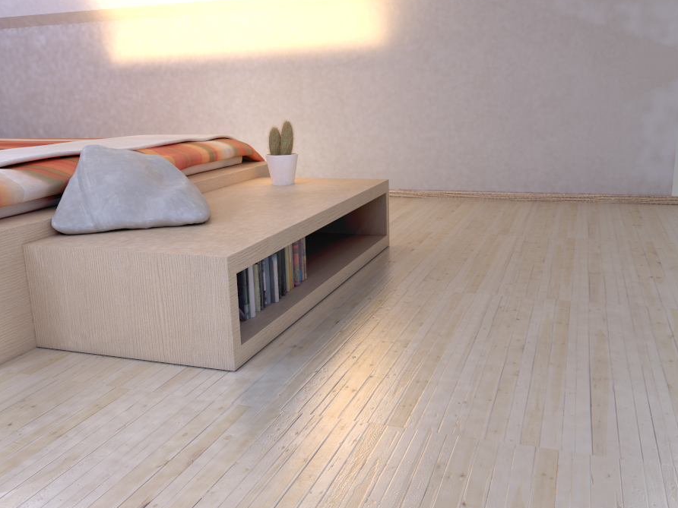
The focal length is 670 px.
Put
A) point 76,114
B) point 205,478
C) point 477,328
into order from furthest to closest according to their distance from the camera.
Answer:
1. point 76,114
2. point 477,328
3. point 205,478

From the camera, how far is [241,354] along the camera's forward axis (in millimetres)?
1764

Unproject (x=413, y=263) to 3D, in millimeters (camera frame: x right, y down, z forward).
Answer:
(308, 38, 2774)

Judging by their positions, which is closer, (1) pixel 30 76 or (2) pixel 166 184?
(2) pixel 166 184

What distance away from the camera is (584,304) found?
219 centimetres

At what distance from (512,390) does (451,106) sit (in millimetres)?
2939

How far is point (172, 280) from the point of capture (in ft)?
5.69

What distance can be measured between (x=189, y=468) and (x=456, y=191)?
3.31 m

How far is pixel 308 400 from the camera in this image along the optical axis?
156 centimetres

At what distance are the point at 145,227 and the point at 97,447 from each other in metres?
0.82

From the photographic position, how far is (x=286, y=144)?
290 cm

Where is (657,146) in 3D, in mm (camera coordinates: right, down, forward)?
(1840, -618, 3891)

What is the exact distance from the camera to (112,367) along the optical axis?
1.79 m

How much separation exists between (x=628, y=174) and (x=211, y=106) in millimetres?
2792

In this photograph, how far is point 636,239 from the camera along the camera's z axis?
3081 mm

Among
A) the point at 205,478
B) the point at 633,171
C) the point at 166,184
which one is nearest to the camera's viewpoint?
the point at 205,478

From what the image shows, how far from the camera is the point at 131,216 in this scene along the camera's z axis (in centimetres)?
202

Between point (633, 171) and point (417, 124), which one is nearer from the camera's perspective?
point (633, 171)

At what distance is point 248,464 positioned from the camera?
1301 millimetres

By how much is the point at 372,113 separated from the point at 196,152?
1803 mm

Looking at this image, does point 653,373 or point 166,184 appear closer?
point 653,373

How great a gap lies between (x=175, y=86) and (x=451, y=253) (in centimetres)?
281

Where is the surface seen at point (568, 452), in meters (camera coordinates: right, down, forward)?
(0.45, 0.39, 1.31)
